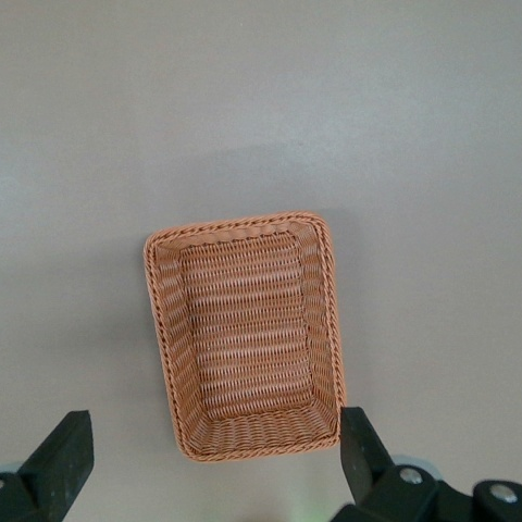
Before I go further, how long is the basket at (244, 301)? Around 33.8 centimeters.
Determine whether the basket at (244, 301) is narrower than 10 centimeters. No.
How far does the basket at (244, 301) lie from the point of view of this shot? Around 61.6 centimeters.
